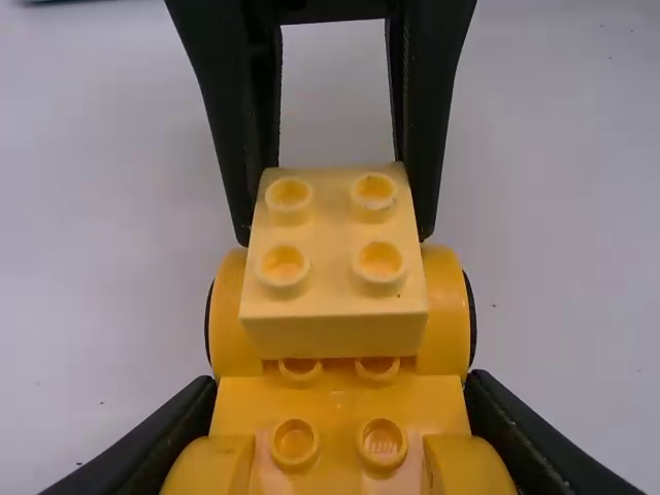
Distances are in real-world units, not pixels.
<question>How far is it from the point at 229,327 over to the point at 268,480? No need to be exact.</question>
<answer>3 cm</answer>
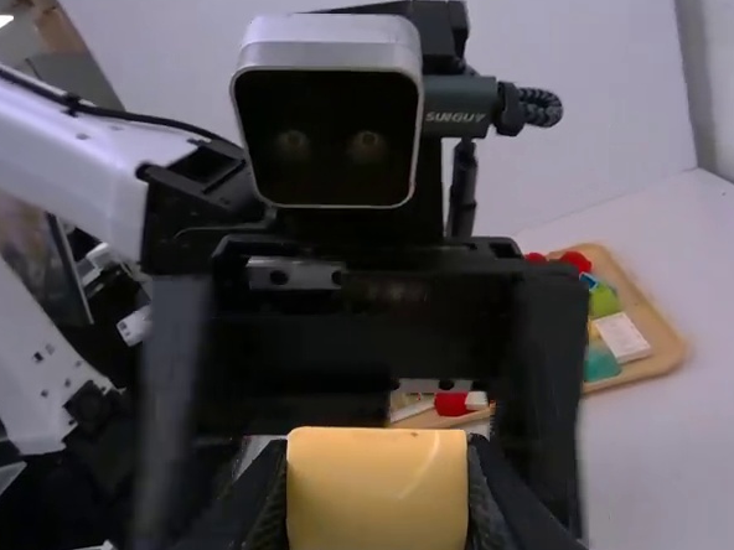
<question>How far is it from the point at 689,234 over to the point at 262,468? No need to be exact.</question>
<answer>66 cm</answer>
